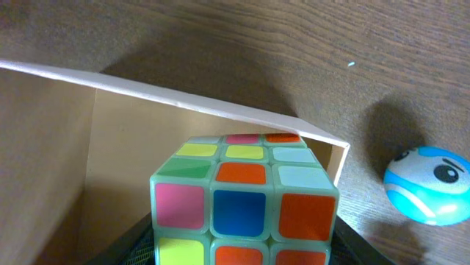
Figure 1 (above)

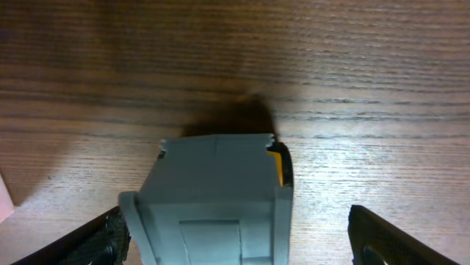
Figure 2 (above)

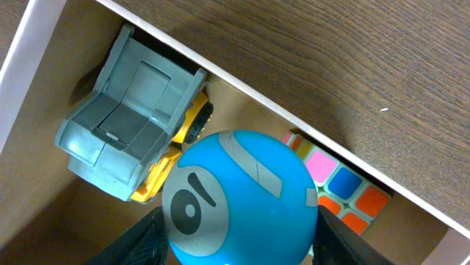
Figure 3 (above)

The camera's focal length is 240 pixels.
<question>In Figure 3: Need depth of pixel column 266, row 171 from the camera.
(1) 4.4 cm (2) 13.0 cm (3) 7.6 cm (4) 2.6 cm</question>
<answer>3</answer>
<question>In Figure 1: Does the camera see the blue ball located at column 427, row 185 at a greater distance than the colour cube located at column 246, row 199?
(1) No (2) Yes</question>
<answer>2</answer>
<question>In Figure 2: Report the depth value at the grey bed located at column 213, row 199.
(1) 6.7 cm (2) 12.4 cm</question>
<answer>1</answer>
